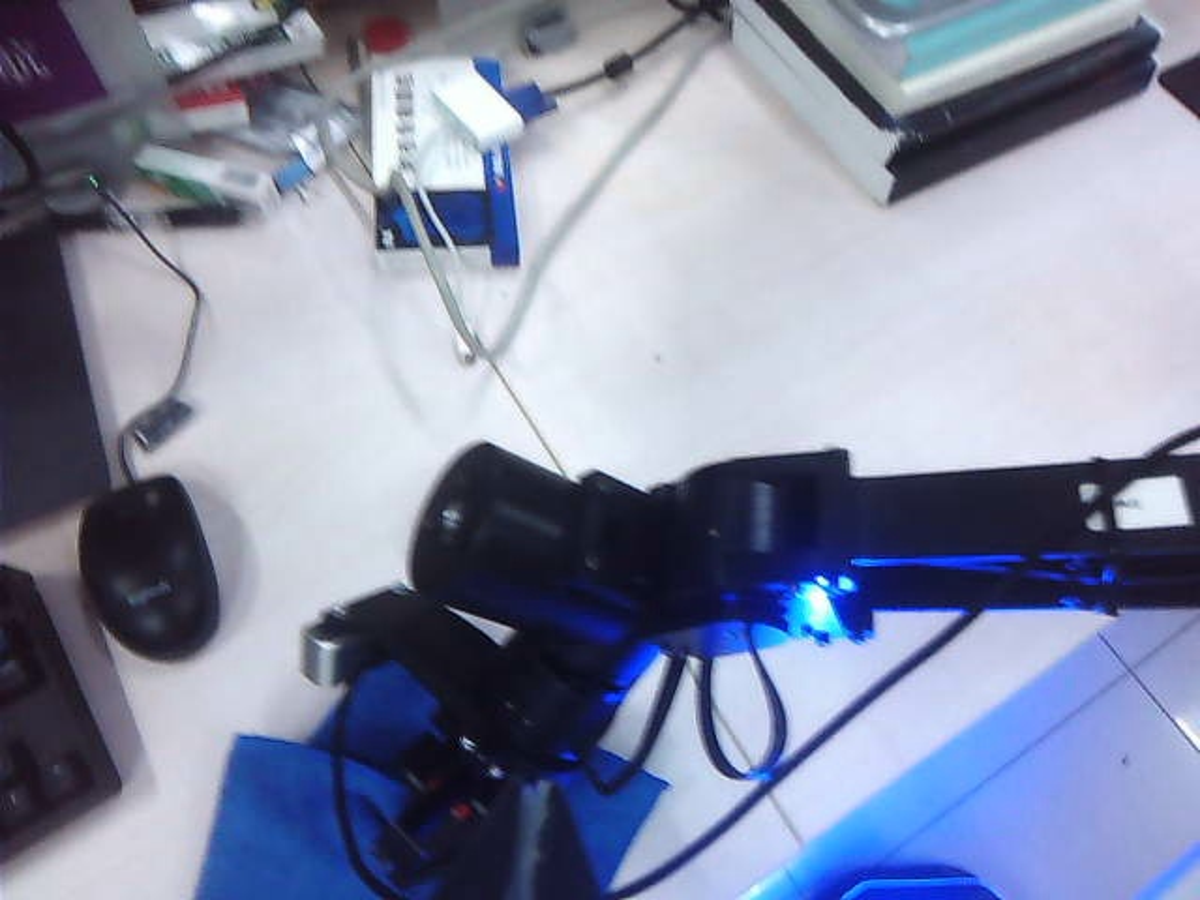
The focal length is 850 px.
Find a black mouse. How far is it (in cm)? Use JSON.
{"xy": [145, 565], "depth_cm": 45.4}
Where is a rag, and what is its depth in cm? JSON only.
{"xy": [282, 824], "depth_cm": 41.1}
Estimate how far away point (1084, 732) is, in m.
1.28
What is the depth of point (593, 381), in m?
0.56
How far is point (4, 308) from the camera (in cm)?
54.5
